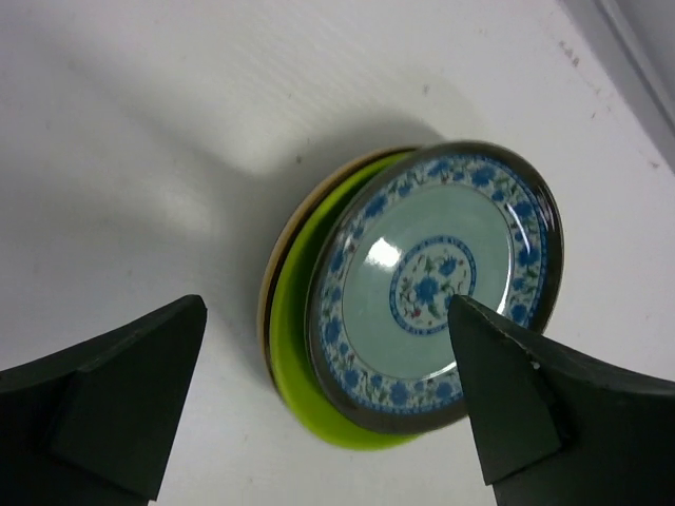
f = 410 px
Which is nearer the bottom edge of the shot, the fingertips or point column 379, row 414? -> point column 379, row 414
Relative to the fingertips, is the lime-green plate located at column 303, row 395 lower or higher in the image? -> lower
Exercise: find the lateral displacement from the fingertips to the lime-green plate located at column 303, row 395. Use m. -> 0.010 m to the left
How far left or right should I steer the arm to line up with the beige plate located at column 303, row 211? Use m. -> 0.009 m to the left
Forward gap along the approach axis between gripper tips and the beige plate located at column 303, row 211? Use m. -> 0.036 m
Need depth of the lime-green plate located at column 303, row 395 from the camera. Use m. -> 0.173 m
